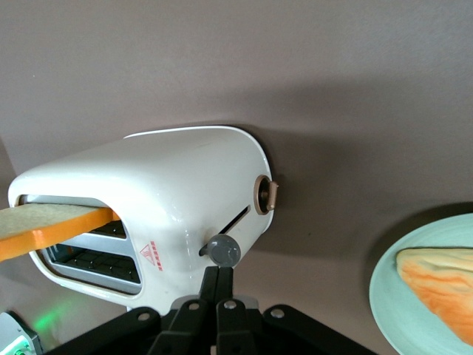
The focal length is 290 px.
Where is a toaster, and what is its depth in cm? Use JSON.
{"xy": [182, 188], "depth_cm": 19.8}
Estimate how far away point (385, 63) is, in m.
0.237
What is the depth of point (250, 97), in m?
0.300
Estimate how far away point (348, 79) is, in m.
0.253
